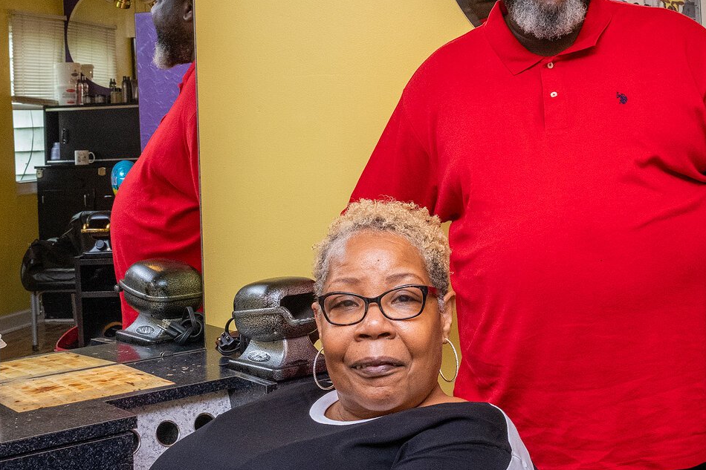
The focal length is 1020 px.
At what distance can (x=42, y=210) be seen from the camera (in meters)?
2.40

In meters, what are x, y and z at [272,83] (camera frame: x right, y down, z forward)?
(-0.21, -0.40, 2.68)

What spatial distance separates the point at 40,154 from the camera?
238 centimetres

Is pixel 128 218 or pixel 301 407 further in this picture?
pixel 128 218

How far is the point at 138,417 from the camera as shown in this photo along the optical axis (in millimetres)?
2120

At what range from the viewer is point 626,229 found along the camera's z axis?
6.28 ft

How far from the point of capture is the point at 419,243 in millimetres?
1665

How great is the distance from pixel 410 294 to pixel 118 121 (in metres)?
1.21

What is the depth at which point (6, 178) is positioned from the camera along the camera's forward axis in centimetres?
234

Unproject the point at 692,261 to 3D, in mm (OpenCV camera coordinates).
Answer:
(626, 49, 1944)

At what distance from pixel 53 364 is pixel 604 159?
1.32 m

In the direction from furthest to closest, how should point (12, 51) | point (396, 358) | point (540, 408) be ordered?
point (12, 51) → point (540, 408) → point (396, 358)

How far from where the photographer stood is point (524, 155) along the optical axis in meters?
1.99

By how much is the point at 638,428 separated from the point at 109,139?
139 centimetres

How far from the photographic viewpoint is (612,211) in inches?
75.6

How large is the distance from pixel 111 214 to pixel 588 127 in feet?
3.92

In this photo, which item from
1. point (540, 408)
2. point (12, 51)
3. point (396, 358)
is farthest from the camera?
point (12, 51)

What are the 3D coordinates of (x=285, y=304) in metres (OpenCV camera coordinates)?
(-0.15, 0.16, 2.28)

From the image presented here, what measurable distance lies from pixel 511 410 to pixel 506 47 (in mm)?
730

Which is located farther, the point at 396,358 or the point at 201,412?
the point at 201,412

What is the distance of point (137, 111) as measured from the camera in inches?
101

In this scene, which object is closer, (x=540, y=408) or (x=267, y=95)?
(x=540, y=408)

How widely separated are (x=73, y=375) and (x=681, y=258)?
4.30 ft
